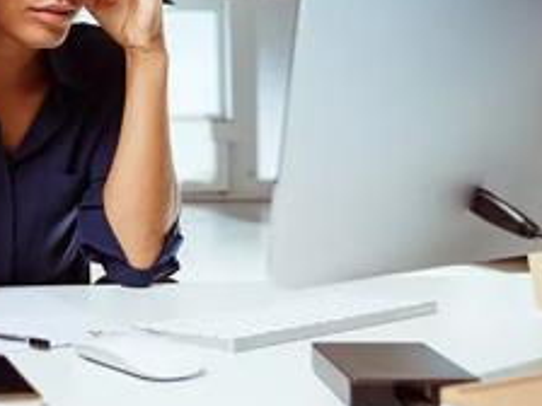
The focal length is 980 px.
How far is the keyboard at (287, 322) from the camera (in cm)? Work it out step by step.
Opposite edges: (173, 339), (435, 303)
Actual span ~ 28.1 cm
Span in pixels = sqrt((435 - 173)**2 + (339 - 303)**2) = 264 px
Distance = focal length * actual span / span in pixels = 980 * 28.1 / 264 = 104.3 cm
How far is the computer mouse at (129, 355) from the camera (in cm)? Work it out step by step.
Opposite edges: (82, 340), (203, 374)
Actual span ~ 11.2 cm
Span in pixels = sqrt((203 - 82)**2 + (374 - 340)**2) = 126 px
Distance = focal length * actual span / span in pixels = 980 * 11.2 / 126 = 87.1 cm
